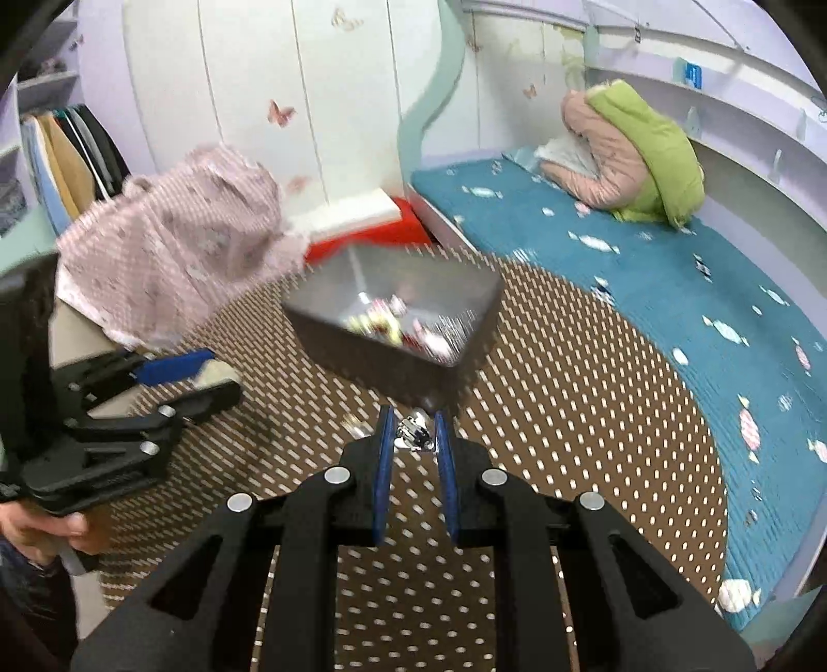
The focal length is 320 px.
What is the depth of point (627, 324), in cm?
25.9
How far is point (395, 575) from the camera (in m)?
0.150
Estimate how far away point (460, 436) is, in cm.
21.1
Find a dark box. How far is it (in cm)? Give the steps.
Location: (434, 285)
Opposite edges: (359, 383), (419, 254)
Span in pixels = √((419 - 359)² + (383 - 254)²) = 142 px
True span ≈ 11.3 cm
Distance from the camera = focal length × true span / span in pixels = 320 × 11.3 / 142 = 25.5 cm
